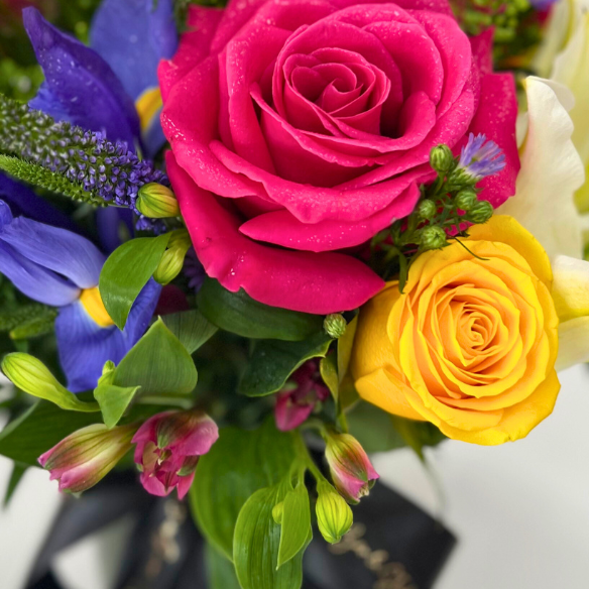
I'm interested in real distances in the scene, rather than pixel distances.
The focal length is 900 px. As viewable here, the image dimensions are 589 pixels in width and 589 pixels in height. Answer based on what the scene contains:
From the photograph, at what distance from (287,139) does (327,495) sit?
0.39 ft

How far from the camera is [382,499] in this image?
0.44m

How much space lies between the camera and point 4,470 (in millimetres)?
669

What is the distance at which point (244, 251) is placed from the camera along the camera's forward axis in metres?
0.27

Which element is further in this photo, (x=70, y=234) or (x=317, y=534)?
(x=317, y=534)

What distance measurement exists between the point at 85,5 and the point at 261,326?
18 centimetres

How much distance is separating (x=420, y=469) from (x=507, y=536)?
0.13 m

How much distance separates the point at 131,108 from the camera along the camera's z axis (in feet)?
1.05

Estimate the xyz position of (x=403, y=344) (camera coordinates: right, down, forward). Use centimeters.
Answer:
(3, 1, 28)

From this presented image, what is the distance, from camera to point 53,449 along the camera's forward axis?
0.29 m

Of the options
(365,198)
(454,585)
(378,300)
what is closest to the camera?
(365,198)

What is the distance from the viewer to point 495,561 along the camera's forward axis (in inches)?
25.3

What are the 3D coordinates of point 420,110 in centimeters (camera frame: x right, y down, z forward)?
(4, -6, 28)

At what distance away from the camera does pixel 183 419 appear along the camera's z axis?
308 mm

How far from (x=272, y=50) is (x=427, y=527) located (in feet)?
0.84

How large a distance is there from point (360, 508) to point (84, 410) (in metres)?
0.18

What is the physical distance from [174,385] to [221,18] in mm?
126

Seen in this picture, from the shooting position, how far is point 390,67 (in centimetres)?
28

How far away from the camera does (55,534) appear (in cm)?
49

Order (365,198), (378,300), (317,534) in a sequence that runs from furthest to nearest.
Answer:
1. (317,534)
2. (378,300)
3. (365,198)

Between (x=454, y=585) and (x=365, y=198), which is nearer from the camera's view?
(x=365, y=198)

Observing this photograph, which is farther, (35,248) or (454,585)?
(454,585)

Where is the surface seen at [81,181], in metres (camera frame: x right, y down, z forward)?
(-0.06, -0.03, 0.26)
